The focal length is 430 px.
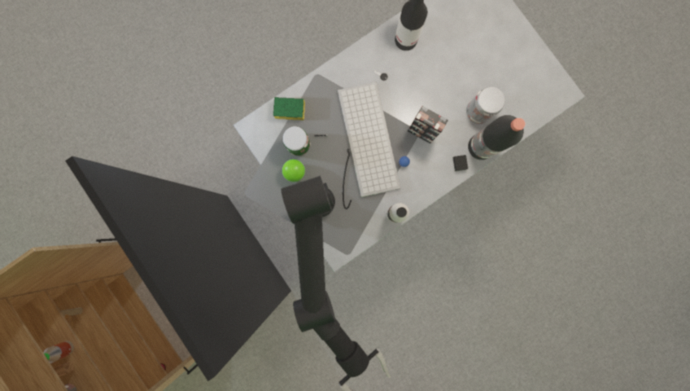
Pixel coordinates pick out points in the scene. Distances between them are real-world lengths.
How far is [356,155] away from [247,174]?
1.05 m

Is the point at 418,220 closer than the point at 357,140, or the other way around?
the point at 357,140

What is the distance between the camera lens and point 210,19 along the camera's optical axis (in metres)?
2.33

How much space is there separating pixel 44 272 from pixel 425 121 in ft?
4.56

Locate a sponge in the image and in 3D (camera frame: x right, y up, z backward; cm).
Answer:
(289,108), at (-17.8, 27.6, -136.9)

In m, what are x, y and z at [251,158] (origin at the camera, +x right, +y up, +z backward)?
(-0.498, 0.196, -2.276)

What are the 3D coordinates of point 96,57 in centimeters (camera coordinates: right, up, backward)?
(-134.6, 74.7, -232.3)

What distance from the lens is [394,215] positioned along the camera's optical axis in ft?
4.09

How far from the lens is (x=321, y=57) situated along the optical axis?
231.2cm

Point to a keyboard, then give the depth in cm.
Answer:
(369, 139), 138.6 cm

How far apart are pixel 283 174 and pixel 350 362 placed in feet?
1.96

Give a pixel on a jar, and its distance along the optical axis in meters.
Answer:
[485, 105], 1.277 meters

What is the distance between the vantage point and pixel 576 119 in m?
2.28

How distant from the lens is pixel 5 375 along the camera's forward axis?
56.96 inches

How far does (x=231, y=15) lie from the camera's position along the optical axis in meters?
2.33

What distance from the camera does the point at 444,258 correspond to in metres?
2.23

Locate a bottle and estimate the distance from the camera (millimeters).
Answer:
[398, 213], 1214 millimeters

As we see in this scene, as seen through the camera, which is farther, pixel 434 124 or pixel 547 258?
pixel 547 258

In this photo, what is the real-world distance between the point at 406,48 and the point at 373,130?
29.1 cm

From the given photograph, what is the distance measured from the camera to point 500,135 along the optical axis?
3.749 feet

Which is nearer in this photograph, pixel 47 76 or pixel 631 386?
pixel 631 386
